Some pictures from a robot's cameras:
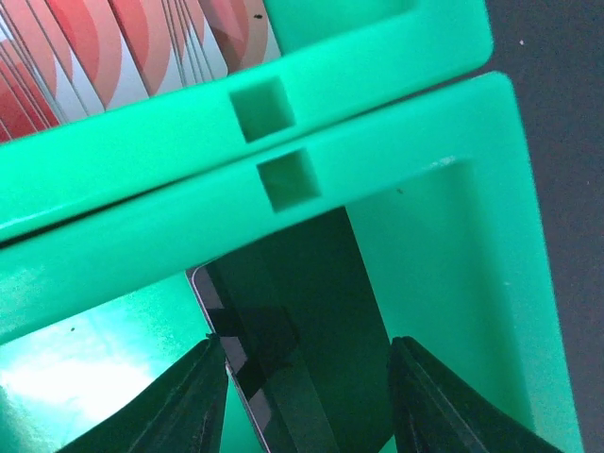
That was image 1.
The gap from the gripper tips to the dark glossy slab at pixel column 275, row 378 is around 1.1 inches.
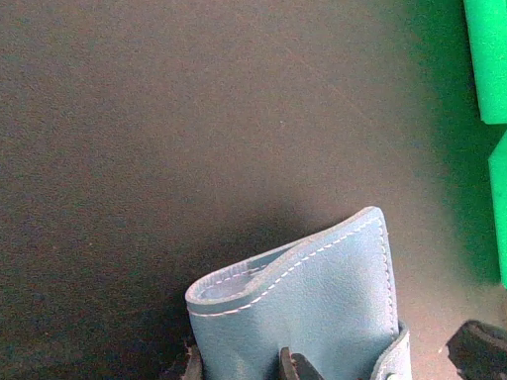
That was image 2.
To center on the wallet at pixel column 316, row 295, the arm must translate right.
